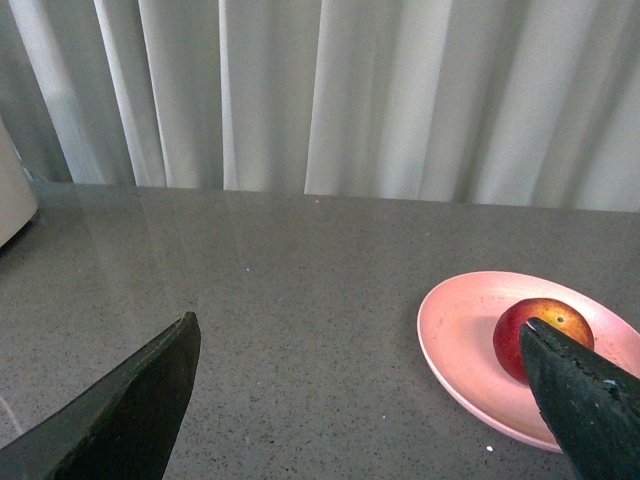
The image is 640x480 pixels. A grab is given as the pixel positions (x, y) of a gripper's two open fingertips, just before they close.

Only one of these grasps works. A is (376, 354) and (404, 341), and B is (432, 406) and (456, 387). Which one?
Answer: B

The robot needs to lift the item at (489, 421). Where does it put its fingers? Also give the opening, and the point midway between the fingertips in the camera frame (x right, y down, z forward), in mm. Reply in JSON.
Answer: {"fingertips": [[448, 430], [478, 403]], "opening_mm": 43, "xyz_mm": [124, 146, 338]}

